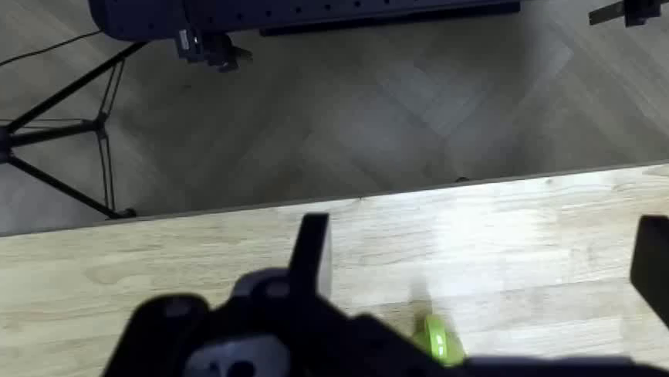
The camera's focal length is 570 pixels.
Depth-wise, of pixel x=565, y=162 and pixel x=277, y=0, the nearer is pixel x=277, y=0.
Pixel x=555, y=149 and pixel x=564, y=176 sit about 72.9 cm from each other.
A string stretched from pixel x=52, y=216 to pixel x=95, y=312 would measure 81.6 cm.
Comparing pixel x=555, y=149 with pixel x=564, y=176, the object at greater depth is pixel x=555, y=149.
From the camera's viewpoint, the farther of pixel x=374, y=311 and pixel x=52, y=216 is pixel x=52, y=216.
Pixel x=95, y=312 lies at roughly 72.7 cm from the camera.
